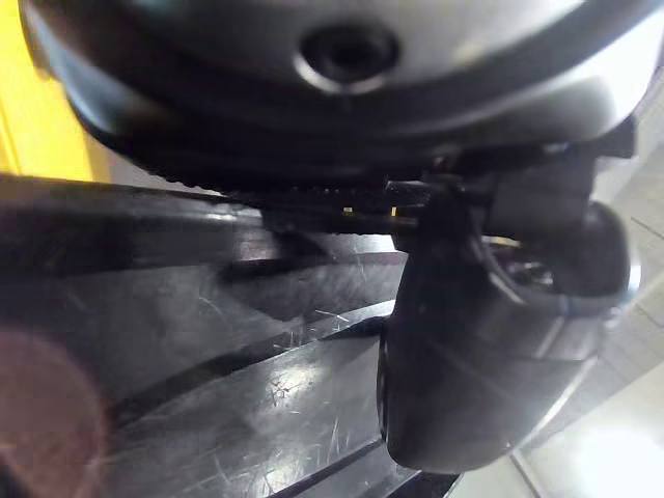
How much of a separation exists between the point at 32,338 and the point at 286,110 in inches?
2.68

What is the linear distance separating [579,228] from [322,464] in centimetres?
11.5

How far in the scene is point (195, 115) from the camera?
53mm

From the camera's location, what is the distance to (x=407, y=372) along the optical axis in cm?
7.1

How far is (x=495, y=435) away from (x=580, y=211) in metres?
0.048

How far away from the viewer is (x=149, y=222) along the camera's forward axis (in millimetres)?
66

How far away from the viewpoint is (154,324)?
0.240 ft

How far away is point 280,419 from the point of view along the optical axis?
0.102 m

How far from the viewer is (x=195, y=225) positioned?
0.071m

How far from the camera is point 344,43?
4.1cm

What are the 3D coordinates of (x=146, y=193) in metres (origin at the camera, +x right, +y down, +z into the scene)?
(-0.041, -0.015, 0.064)

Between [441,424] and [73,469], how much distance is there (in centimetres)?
8.8

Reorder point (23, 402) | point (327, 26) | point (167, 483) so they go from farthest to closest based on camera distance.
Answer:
1. point (167, 483)
2. point (23, 402)
3. point (327, 26)

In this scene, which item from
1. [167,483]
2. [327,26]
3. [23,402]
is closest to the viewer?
[327,26]

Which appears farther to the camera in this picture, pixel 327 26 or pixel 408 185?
pixel 408 185

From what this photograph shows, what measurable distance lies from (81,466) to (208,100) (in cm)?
8.9

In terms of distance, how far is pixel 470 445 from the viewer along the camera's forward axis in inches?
2.70

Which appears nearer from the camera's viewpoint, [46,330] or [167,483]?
[46,330]

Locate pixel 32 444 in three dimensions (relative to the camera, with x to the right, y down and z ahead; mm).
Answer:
(-69, 39, 66)

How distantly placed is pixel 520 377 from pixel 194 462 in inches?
3.52

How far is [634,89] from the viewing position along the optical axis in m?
0.043

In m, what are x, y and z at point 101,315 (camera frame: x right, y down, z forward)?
(-0.053, 0.011, 0.068)
